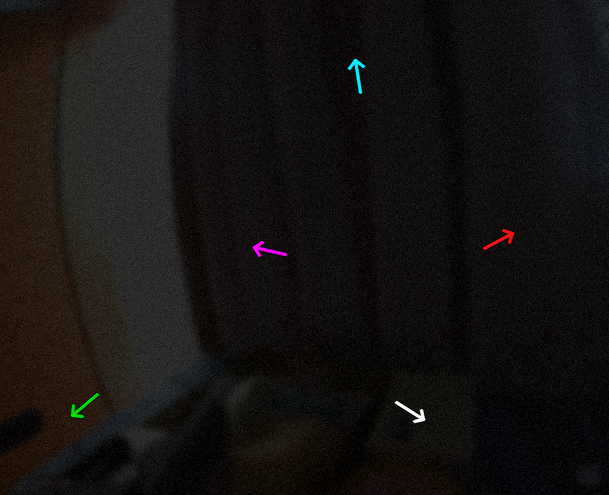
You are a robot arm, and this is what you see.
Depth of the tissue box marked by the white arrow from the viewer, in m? I'd say 0.259 meters.
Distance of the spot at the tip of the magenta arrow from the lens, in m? It's roughly 0.449 meters from the lens.
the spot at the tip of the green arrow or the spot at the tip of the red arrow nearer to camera Should be the spot at the tip of the red arrow.
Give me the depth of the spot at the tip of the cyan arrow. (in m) Maybe 0.354 meters.
